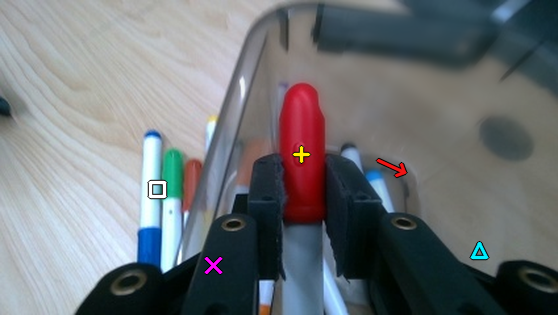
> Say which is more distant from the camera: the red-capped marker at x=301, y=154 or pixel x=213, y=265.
The red-capped marker at x=301, y=154.
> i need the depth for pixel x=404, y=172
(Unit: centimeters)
Around 25.3cm.
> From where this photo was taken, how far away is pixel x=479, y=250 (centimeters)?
Around 22.5cm.
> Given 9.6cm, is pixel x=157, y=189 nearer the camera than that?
No.
